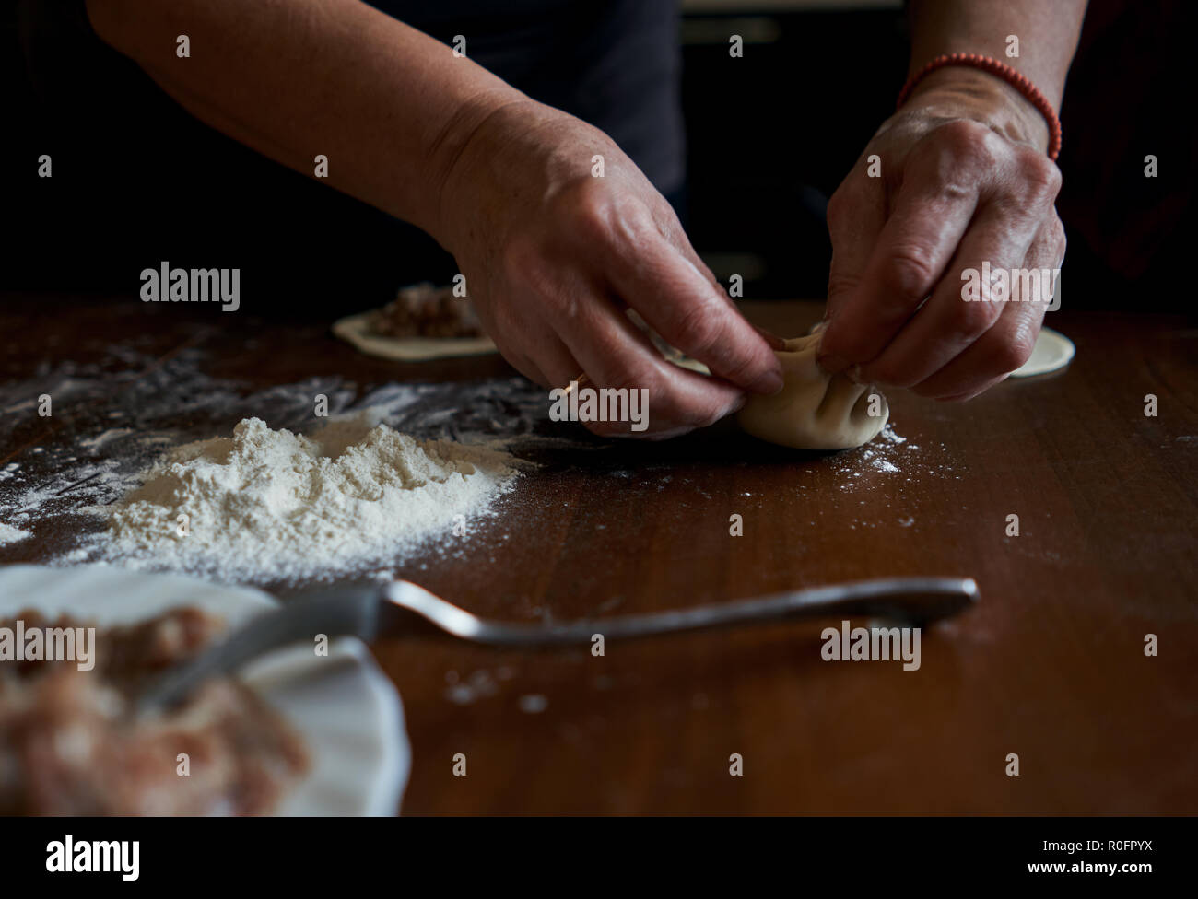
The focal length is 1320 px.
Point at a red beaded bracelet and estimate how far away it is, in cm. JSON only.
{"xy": [999, 73], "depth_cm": 53.2}
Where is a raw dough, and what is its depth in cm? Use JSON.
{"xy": [814, 404], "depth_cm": 48.1}
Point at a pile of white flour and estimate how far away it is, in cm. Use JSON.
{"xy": [302, 500], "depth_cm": 44.7}
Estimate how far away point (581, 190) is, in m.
0.43
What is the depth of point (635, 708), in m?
0.34
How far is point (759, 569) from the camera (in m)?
0.41
